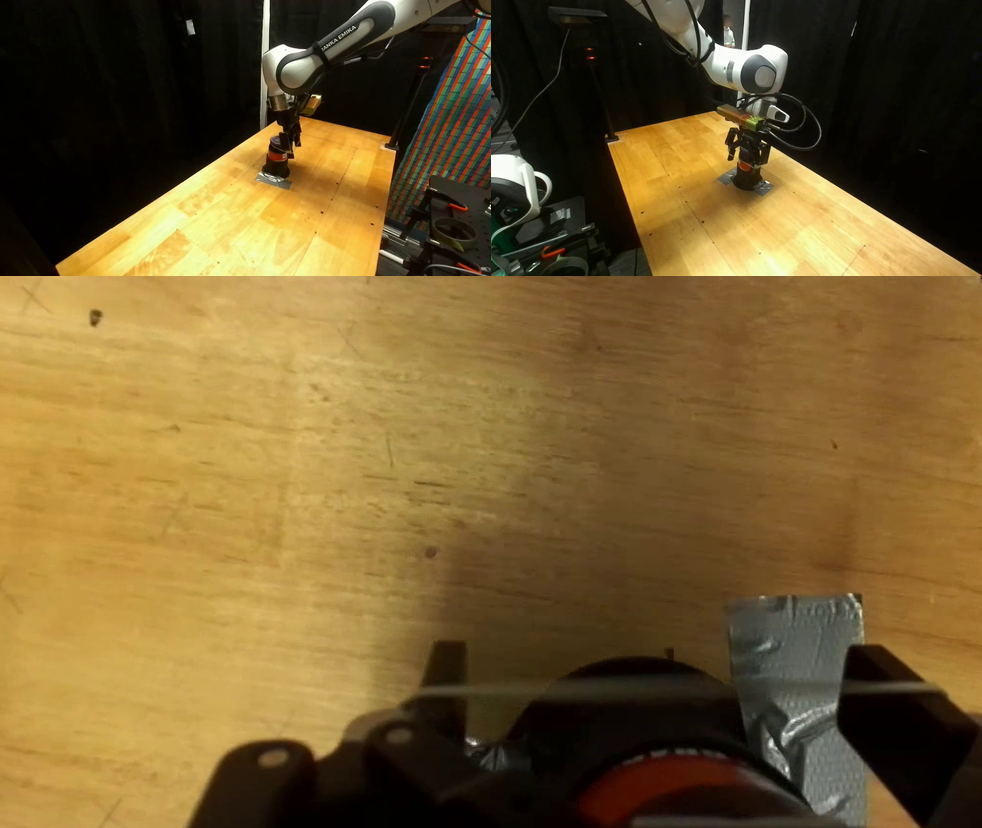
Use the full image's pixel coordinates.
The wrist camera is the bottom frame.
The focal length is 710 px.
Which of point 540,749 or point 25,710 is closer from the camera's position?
point 540,749

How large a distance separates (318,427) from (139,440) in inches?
2.48

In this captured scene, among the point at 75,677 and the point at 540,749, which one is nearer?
the point at 540,749

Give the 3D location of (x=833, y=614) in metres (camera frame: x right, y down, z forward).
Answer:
(0.125, 0.023, 0.251)

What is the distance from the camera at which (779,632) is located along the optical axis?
0.251 metres

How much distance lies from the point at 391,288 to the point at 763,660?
188mm

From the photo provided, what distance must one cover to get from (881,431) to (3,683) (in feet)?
1.073

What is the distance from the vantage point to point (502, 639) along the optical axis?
25.4 centimetres

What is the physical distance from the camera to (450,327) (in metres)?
0.255

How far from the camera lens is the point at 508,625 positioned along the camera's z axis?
25.4 cm

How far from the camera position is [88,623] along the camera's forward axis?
0.847ft

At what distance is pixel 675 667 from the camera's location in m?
0.250

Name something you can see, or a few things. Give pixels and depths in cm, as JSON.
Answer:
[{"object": "pale elastic", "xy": [634, 686], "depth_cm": 23.9}]

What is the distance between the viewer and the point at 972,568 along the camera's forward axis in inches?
9.84

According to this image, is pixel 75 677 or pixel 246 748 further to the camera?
pixel 75 677

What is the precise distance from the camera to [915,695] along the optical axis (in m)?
0.127

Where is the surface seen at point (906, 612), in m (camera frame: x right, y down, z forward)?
(0.152, 0.022, 0.250)

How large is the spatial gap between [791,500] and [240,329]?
0.675 feet
